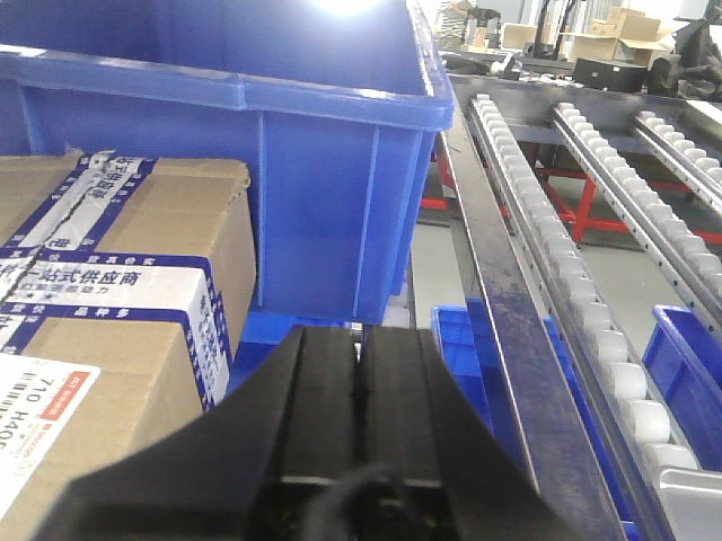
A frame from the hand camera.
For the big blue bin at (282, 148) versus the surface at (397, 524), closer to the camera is the surface at (397, 524).
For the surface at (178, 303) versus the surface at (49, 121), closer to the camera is the surface at (178, 303).
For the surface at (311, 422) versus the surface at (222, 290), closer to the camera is the surface at (311, 422).
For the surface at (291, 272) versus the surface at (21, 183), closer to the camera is the surface at (21, 183).
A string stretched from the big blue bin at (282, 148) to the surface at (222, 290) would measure 8.9cm.
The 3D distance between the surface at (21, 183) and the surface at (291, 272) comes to 16.2cm.
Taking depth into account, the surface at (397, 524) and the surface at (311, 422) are 2.1cm apart.
